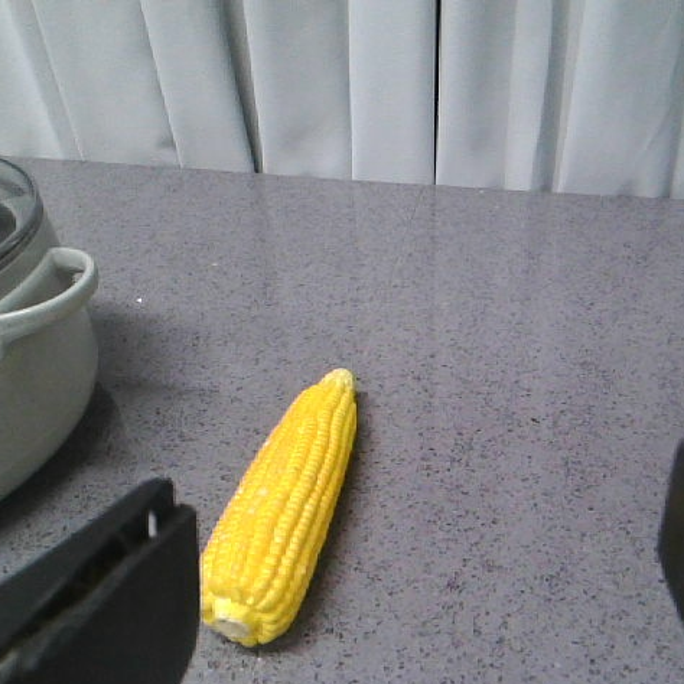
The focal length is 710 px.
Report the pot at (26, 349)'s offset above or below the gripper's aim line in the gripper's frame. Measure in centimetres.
6.5 down
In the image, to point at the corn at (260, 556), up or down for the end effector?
down
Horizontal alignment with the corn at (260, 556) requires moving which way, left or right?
left
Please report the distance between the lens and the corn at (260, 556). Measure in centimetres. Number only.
31.6
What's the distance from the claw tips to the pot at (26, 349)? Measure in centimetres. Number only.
31.5
